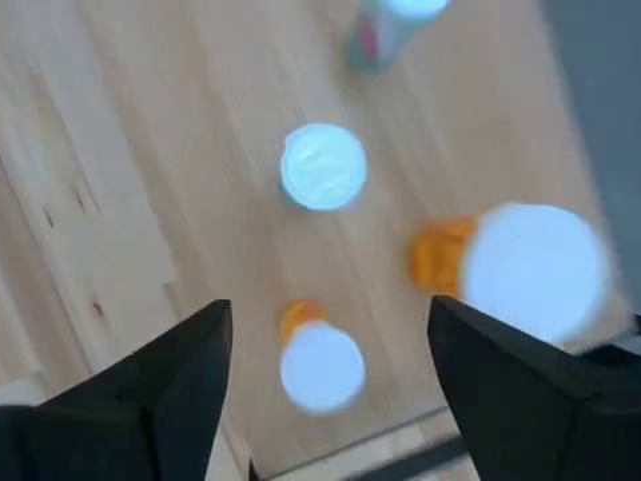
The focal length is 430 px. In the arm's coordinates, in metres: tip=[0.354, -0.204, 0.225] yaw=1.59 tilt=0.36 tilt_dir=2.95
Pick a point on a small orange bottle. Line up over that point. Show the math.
Small orange bottle: pixel (319, 361)
Where the gripper would land: (301, 283)
Error right in the picture ≈ 0.000 m
Error up in the picture ≈ -0.018 m
Picture right, in the arm's axes = (cos(yaw), sin(yaw)) = (cos(1.59), sin(1.59)) = (-0.019, 1.000)
Picture up, in the arm's axes = (-sin(yaw), cos(yaw)) = (-1.000, -0.019)
Move = error right × picture right + error up × picture up = 0.000 × (-0.019, 1.000) + (-0.018) × (-1.000, -0.019) = (0.018, 0.000) m
New position = tip + move = (0.354, -0.204) + (0.018, 0.000) = (0.372, -0.204) m
Distance to move = √(0.018² + 0.000²) = 0.018 m
Already lined up (within 0.02 m)? 0.018 < 0.02, so yes
